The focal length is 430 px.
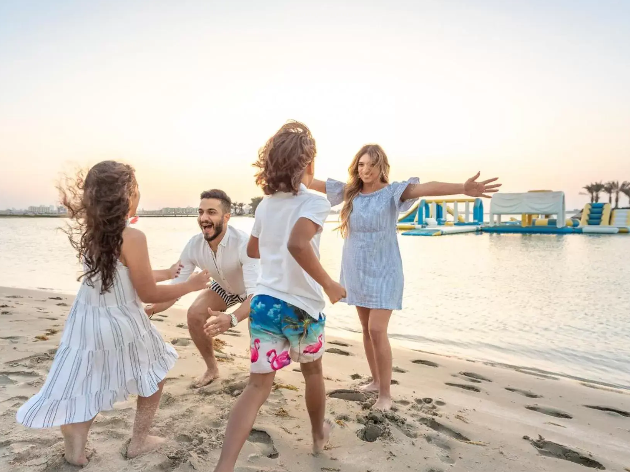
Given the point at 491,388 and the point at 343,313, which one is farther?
the point at 343,313

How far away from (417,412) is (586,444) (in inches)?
36.8

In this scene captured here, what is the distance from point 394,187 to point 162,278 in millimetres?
1672

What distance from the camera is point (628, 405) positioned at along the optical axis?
3450 mm

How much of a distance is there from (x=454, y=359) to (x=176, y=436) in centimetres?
296

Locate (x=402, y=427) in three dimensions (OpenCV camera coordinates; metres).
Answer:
(0.51, 1.13, 2.62)

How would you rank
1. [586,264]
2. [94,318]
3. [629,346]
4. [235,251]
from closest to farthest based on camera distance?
[94,318] < [235,251] < [629,346] < [586,264]

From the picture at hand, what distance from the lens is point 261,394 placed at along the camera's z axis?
1.97 m

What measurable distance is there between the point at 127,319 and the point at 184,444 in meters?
0.75

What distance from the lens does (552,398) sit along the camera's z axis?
3.45 meters

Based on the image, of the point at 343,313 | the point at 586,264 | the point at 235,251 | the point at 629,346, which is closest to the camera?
the point at 235,251

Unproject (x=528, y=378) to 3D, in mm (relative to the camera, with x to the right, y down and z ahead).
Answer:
(1839, 1233, 3928)

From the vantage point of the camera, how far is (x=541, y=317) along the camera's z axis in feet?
21.3

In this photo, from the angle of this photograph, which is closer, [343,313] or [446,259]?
[343,313]

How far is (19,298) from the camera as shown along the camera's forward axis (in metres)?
6.51

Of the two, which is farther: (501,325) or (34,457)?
(501,325)

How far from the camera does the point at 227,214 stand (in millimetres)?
3126

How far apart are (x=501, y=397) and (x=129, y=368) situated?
8.83ft

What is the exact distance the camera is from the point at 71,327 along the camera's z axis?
2029 mm

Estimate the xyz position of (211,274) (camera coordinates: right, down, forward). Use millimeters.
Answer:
(-765, 284, 3167)

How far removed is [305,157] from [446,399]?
2.16 metres

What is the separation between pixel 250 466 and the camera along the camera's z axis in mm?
2116

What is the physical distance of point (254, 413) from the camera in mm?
1928
